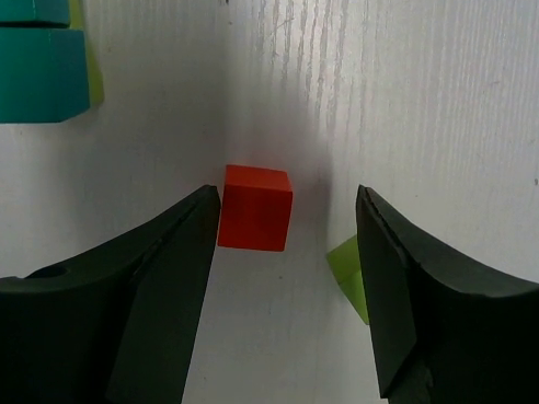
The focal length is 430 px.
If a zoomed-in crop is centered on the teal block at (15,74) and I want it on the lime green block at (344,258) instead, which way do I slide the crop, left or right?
Right.
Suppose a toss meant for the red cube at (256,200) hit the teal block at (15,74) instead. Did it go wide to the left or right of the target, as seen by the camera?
Left.
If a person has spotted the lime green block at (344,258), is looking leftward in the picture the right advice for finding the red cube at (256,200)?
Yes.
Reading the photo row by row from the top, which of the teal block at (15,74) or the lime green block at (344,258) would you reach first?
The teal block.
